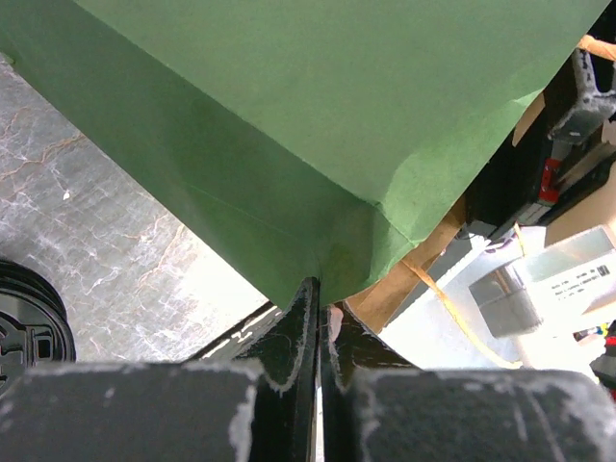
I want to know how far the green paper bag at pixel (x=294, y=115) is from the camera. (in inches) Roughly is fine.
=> Its depth is about 4 in.
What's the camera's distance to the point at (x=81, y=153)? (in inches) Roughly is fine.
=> That's 11 in.
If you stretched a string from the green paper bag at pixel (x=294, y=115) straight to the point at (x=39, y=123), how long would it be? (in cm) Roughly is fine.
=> Roughly 24 cm.
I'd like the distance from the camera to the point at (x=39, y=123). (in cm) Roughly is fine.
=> Close to 27 cm.
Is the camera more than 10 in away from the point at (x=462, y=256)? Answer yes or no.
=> Yes
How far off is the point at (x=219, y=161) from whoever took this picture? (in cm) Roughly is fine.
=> Looks like 13 cm.
